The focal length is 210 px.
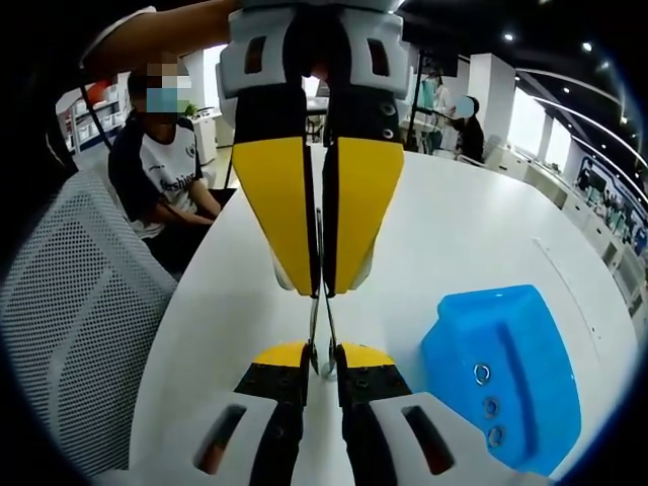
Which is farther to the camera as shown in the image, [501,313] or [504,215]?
[504,215]

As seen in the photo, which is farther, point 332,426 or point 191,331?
point 191,331

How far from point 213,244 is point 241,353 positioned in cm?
14.3

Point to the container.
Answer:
(527,324)

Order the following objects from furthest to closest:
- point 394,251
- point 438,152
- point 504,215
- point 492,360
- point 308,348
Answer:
point 438,152, point 504,215, point 394,251, point 492,360, point 308,348

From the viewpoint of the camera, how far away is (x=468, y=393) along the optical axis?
0.075 metres

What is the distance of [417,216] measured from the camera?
0.296m

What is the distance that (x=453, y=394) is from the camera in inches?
3.45

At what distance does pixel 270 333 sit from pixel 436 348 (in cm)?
12.2

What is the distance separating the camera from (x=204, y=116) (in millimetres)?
2846

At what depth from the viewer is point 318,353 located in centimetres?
14.2

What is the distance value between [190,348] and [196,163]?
0.750 meters

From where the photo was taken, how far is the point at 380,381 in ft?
0.225

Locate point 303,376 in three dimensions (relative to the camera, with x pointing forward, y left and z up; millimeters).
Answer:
(75, 9, -52)

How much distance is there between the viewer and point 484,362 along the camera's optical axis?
12.3 centimetres

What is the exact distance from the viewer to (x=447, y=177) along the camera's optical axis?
0.454 metres

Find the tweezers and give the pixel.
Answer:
(313, 321)

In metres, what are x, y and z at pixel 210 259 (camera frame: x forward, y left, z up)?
(0.211, 0.127, -0.013)

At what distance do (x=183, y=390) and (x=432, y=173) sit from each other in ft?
1.935
